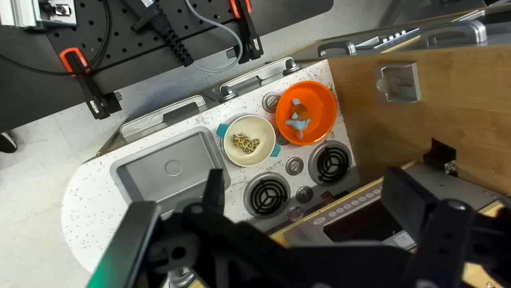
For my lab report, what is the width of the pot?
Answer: Around 13.2 centimetres, I'd say.
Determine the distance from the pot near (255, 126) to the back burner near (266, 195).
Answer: ~21.1 centimetres
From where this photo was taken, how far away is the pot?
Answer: I'd say 73.1 centimetres.
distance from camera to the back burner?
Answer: About 82.2 centimetres from the camera.
